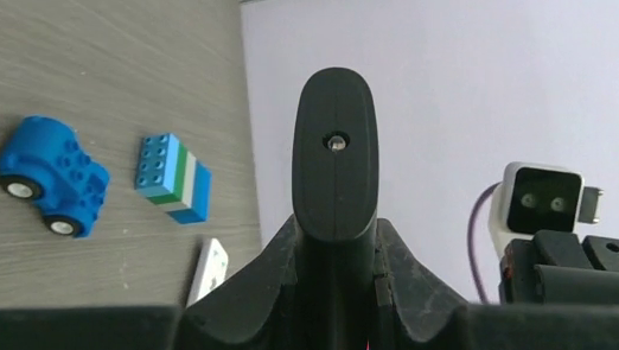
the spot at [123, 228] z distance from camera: 50.9 centimeters
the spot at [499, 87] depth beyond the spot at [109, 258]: 34.0 centimeters
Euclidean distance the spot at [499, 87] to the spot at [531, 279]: 63.8 centimeters
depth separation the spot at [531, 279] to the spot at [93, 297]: 20.4 centimeters
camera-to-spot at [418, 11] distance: 86.8 centimeters
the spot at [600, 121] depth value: 77.8 centimeters
